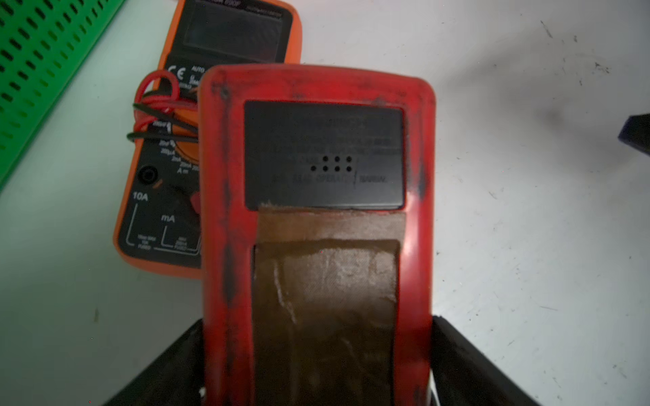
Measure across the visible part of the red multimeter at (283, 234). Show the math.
Physical size ≈ 7.0 cm
Edges: (203, 234), (432, 235)
Apparent size = sqrt((432 - 203)^2 + (235 - 234)^2) = 229 px
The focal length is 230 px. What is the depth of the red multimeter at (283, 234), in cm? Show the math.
Depth = focal length * physical size / apparent size = 230 * 7.0 / 229 = 7.0 cm
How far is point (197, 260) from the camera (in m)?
0.12
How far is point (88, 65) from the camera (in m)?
0.17
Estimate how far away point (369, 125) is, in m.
0.07
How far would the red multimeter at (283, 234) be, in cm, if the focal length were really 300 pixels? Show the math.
Depth = focal length * physical size / apparent size = 300 * 7.0 / 229 = 9.2 cm
